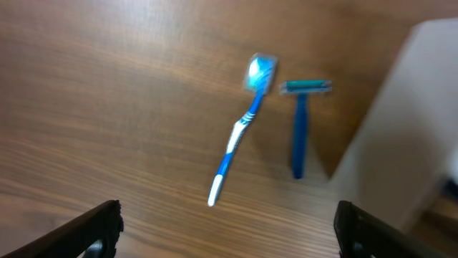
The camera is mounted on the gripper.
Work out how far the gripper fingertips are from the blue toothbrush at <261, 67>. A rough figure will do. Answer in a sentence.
The blue toothbrush at <261, 67> is 6in away.
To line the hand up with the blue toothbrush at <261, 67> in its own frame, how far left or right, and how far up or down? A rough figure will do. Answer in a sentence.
You'd move 1in right and 1in up.
